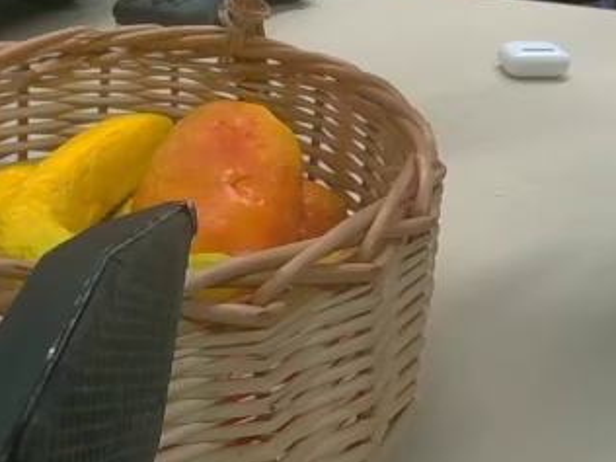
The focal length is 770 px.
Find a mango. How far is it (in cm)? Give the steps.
Location: (229, 160)
Endpoints: (146, 173), (300, 181)
Span in the image = sqrt((300 - 146)^2 + (181 - 173)^2) = 154 px
Real span: about 5.3 cm
Depth = focal length * real span / span in the image = 770 * 5.3 / 154 = 26.5 cm
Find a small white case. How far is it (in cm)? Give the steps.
Location: (523, 59)
Endpoints: (500, 60), (568, 60)
Span in the image = 568 - 500 = 68 px
Real span: about 5.3 cm
Depth = focal length * real span / span in the image = 770 * 5.3 / 68 = 60.0 cm
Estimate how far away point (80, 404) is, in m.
0.065
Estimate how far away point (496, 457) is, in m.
0.268
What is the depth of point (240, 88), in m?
0.342
